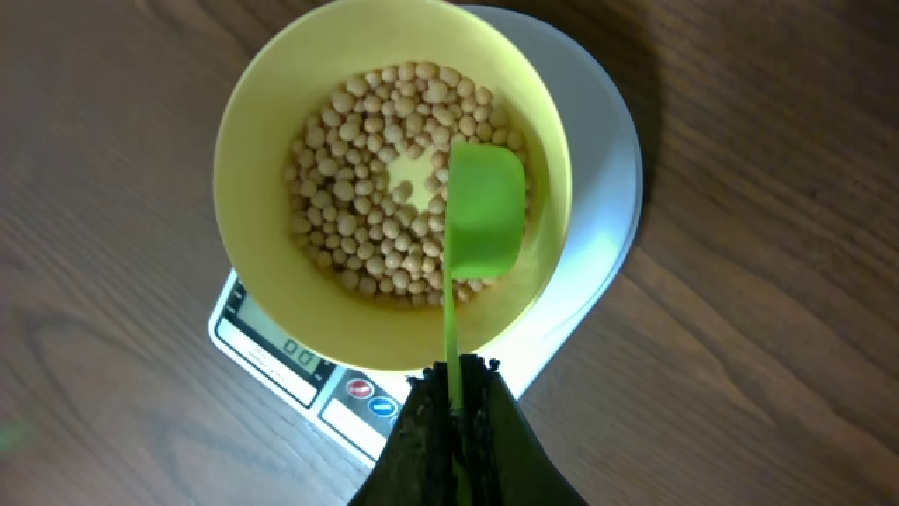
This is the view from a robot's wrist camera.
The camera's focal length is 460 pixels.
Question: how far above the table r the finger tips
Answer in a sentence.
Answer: I'd estimate 0.135 m.

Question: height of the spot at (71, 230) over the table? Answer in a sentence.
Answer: It's 0.000 m up.

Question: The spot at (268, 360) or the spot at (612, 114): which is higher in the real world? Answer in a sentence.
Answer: The spot at (612, 114) is higher.

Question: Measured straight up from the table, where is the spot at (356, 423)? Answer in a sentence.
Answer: Its height is 0.017 m.

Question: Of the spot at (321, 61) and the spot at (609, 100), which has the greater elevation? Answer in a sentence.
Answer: It's the spot at (321, 61).

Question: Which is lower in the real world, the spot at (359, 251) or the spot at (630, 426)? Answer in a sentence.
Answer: It's the spot at (630, 426).

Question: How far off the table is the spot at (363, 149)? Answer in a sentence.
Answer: Its height is 0.048 m.

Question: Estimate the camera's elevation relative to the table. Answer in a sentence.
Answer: It's 0.222 m up.

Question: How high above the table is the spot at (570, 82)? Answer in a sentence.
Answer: It's 0.040 m up.

